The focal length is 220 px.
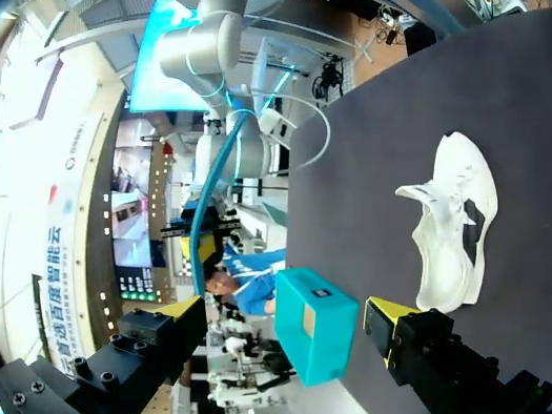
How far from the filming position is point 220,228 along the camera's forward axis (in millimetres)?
348

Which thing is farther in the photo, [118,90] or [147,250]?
[147,250]

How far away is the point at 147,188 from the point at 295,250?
6072 millimetres

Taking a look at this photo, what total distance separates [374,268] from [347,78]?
207.7 cm

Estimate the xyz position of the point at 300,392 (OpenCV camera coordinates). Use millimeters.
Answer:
(383, 3241, 2879)

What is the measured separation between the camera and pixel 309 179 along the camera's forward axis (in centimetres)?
91.5

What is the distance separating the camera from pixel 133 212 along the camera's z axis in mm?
5596

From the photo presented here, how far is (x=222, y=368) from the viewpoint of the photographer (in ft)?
15.707

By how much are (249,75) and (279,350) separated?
4.214 metres

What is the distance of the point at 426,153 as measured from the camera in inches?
14.45

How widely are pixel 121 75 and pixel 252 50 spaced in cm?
240.9

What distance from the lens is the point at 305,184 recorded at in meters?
0.959

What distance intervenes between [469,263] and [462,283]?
1.17 inches

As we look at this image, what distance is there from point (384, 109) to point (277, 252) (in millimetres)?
1320

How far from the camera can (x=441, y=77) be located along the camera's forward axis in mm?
299

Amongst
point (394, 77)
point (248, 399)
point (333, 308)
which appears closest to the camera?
point (394, 77)

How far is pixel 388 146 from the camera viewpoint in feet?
1.564

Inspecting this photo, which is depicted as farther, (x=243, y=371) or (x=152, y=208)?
(x=152, y=208)

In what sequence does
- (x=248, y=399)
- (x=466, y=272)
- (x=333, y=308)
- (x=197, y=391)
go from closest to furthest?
(x=466, y=272), (x=333, y=308), (x=248, y=399), (x=197, y=391)

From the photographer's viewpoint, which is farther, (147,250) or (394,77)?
(147,250)

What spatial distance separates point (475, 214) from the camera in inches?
8.70

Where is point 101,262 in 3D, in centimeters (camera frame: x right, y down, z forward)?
(-501.6, 149.4, 476.8)

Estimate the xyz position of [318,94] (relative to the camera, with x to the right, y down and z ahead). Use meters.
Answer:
(0.497, -1.384, 2.434)
